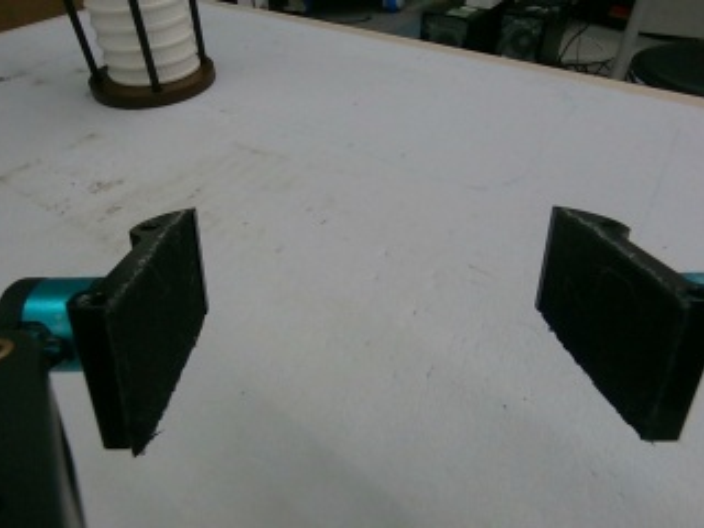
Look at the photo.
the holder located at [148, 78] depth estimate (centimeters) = 38
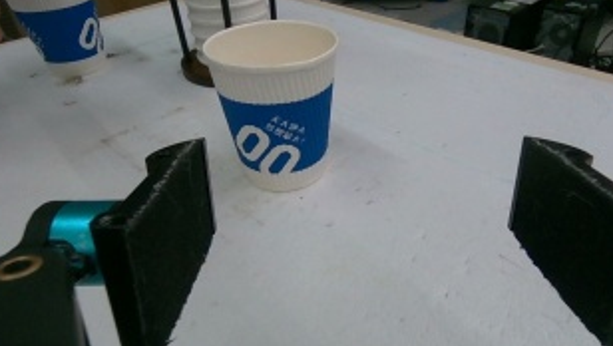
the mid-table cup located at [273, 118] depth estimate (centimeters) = 25
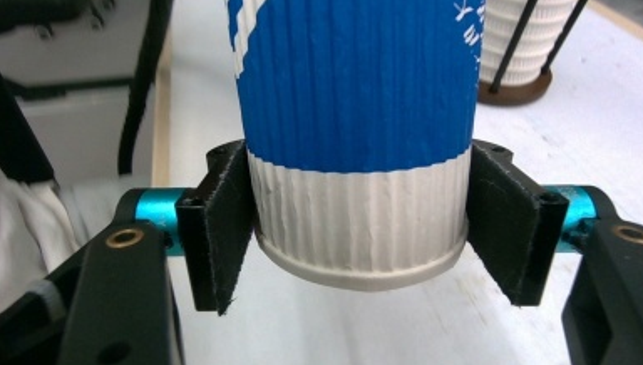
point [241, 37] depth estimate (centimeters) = 8
